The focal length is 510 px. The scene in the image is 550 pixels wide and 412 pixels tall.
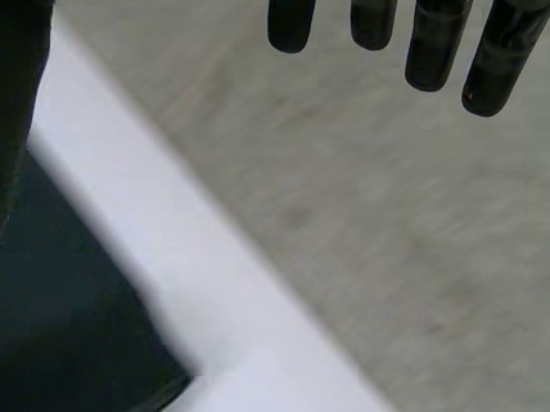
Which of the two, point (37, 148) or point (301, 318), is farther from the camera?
point (301, 318)

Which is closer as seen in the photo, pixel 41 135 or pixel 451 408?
pixel 41 135

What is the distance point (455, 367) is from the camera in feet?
1.871

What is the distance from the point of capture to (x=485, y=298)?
55.0cm

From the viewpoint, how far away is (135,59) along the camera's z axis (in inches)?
25.79

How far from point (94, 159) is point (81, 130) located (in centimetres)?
4.4

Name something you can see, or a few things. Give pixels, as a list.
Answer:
- dark garment (8, 386)

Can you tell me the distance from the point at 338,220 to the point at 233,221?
13.5cm

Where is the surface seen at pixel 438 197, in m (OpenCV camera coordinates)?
(0.178, -0.010, 0.552)

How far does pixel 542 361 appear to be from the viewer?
53.8cm

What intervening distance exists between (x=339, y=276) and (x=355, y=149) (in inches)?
5.94

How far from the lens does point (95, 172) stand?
490 mm

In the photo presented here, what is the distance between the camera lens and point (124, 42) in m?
0.656

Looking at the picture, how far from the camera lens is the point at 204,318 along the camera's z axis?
45.3 centimetres

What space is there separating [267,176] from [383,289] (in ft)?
0.627

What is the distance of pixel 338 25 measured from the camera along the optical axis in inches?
22.15

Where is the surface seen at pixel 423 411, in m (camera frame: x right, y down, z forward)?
(0.176, 0.244, 0.590)
